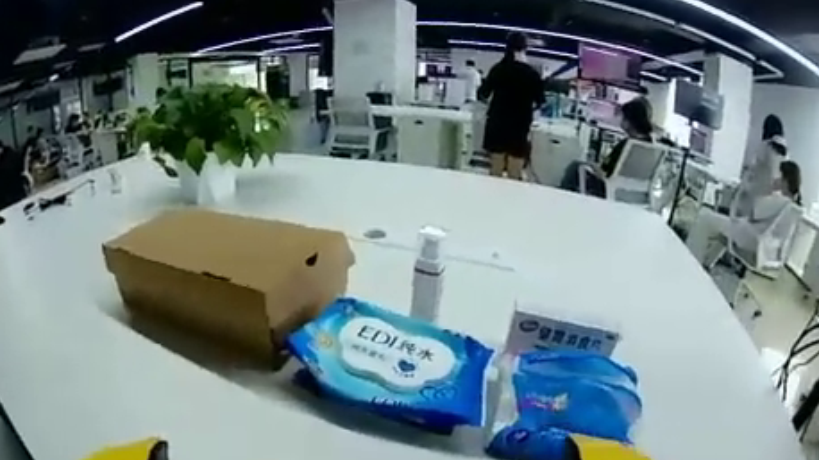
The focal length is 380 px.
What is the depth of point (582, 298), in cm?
47.9
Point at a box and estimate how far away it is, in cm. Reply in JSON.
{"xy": [240, 281], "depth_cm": 33.3}
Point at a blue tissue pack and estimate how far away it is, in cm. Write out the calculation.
Location: (379, 358)
Edge pixels: (296, 333), (483, 395)
Span in pixels = sqrt((483 - 296)**2 + (395 - 333)**2) = 197 px
Actual span ~ 17.5 cm
Depth = focal length * actual span / span in pixels = 380 * 17.5 / 197 = 33.8 cm
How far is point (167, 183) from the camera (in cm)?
107.3
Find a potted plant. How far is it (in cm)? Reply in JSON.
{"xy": [211, 129], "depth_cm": 73.0}
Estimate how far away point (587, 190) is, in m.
2.253
